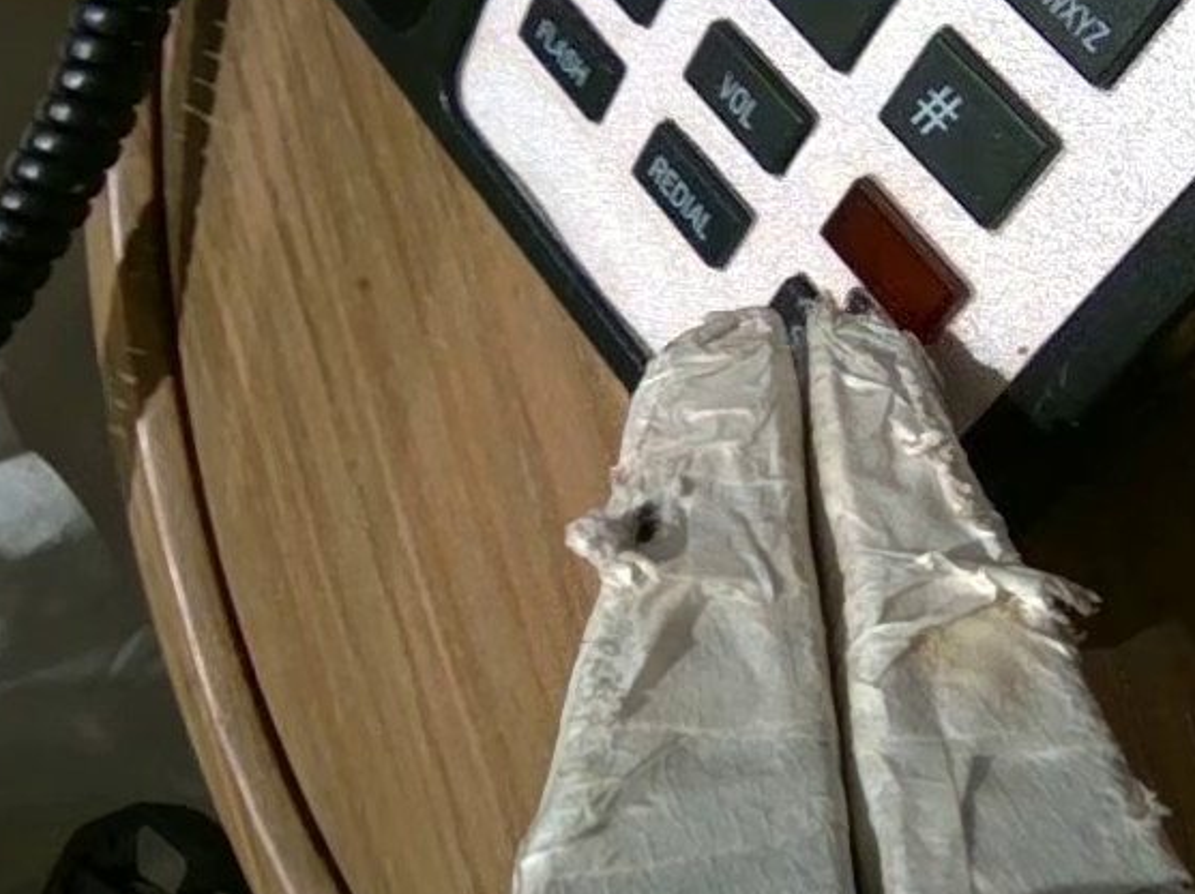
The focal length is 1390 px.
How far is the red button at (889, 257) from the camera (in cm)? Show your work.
Physical span ≈ 1.5 cm
Edges: (841, 203), (949, 324)
Span in pixels = √((949 - 841)² + (324 - 203)²) = 162 px
Depth = focal length × physical span / span in pixels = 1390 × 1.5 / 162 = 12.9 cm
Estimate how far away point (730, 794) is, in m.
0.079
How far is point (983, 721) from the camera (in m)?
0.083
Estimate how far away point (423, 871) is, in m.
0.237
